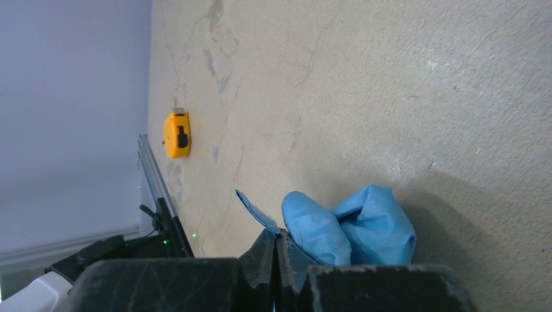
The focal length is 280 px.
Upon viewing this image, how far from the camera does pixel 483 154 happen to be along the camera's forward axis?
0.098m

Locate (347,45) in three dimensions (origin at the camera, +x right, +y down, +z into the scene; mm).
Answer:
(34, -58, 143)

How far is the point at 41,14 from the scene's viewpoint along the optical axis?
0.432 m

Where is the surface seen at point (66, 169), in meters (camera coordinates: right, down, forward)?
(-0.449, 0.020, 0.585)

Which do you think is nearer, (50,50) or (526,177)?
(526,177)

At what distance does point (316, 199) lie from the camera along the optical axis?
173 millimetres

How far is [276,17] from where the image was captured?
0.190 metres

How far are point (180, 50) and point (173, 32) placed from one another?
0.135 feet

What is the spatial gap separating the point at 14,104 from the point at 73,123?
0.286 ft

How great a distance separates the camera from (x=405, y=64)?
11.9 cm

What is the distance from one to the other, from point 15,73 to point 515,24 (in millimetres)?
634

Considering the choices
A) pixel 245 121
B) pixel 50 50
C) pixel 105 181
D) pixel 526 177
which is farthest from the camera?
pixel 105 181

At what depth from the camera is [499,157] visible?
94 mm

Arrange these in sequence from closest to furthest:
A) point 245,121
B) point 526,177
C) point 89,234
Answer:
point 526,177
point 245,121
point 89,234

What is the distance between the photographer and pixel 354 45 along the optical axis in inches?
5.47

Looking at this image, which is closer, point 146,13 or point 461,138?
point 461,138

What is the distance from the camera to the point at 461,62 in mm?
101

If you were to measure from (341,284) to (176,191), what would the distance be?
1.431 feet

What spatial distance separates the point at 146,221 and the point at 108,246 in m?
0.311

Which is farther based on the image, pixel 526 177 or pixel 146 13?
pixel 146 13

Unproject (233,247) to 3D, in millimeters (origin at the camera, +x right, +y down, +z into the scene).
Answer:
(-47, 88, 280)

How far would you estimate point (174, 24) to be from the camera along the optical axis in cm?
38.4

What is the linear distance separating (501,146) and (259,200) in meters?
0.169
